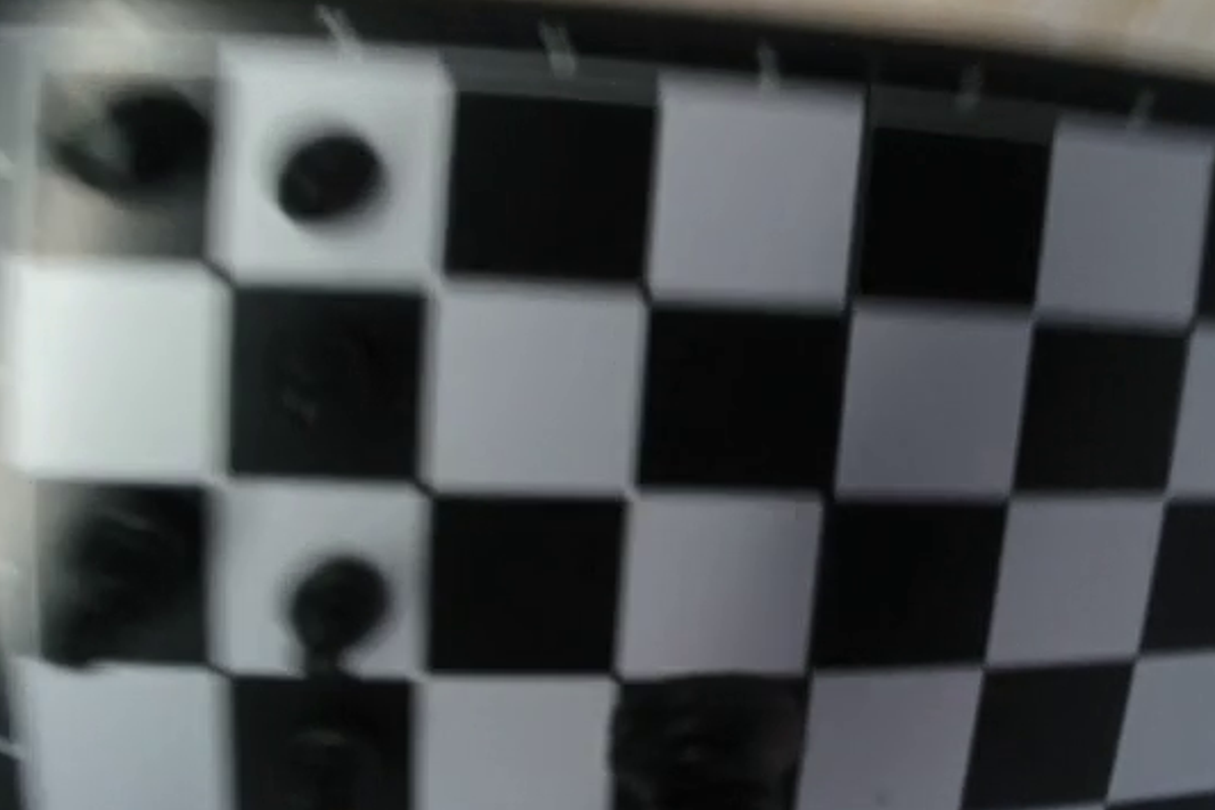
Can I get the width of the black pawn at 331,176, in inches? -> about 0.6 inches
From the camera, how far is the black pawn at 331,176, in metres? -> about 0.157 metres
